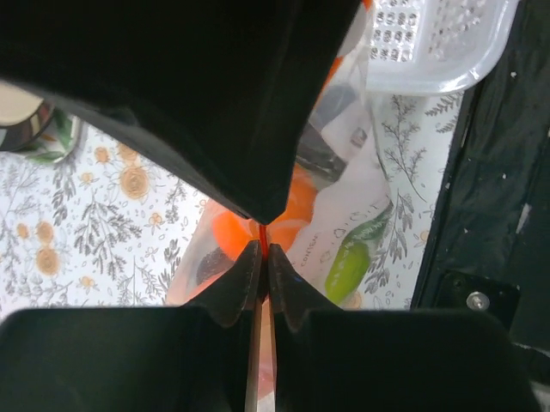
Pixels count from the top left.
end effector tip to the orange located at (298, 218) distance: 2cm
forward distance from the fingertips along the tool axis to the white lattice basket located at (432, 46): 23cm
L/R of the white lattice basket w.r.t. gripper: Right
